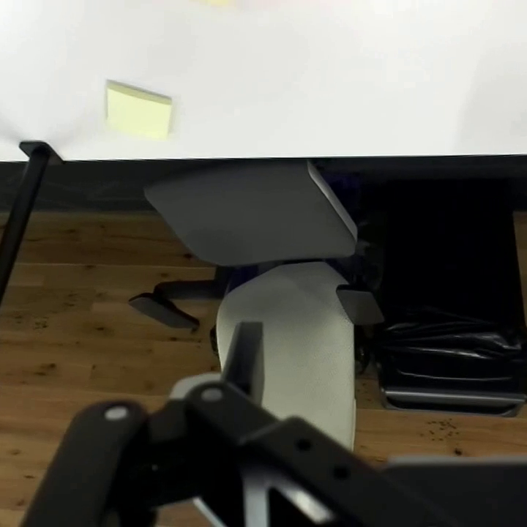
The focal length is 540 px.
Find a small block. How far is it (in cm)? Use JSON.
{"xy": [137, 107], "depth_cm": 69.2}
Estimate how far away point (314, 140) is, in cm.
72.9
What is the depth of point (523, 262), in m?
2.131
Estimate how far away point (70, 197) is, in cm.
269.2
